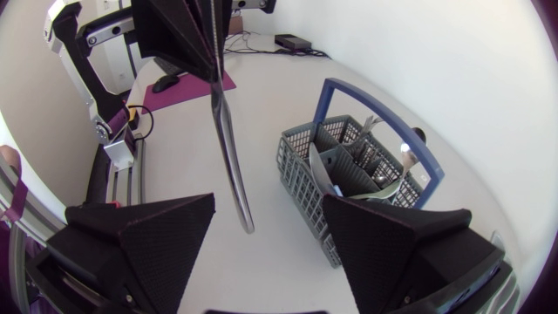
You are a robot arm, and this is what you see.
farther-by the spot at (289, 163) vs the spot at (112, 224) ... 27.6cm
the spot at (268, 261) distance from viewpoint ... 27.6cm
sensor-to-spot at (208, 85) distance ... 68.7cm
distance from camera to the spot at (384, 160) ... 28.9cm
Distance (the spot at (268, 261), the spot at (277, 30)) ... 154.1cm
